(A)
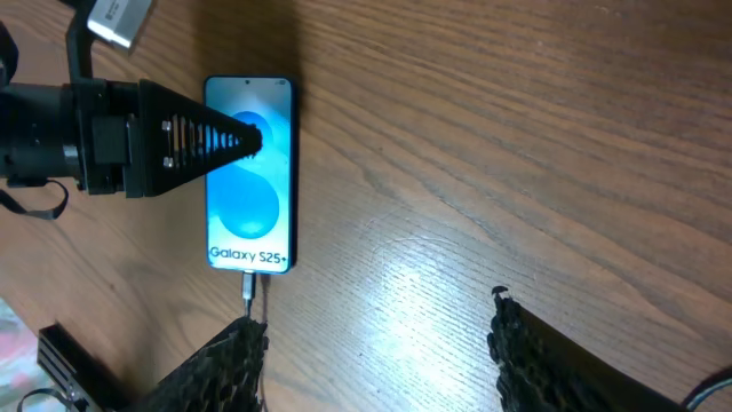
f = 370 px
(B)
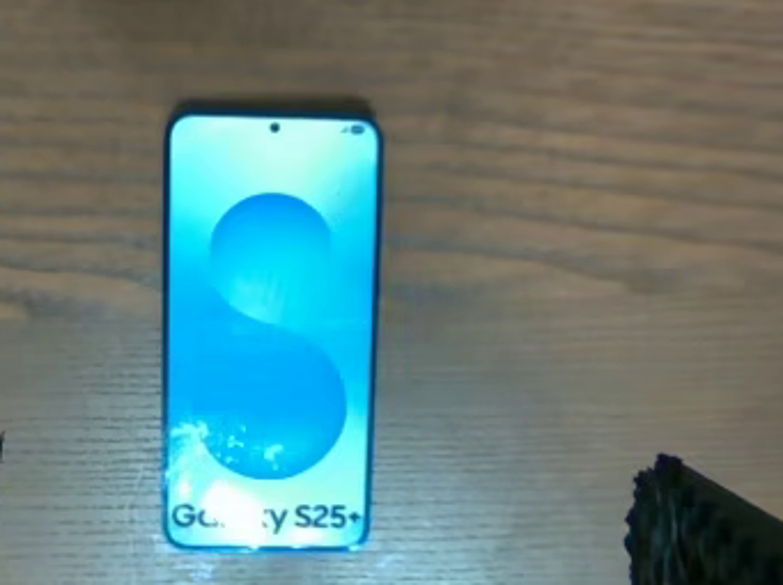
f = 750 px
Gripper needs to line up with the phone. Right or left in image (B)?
Left
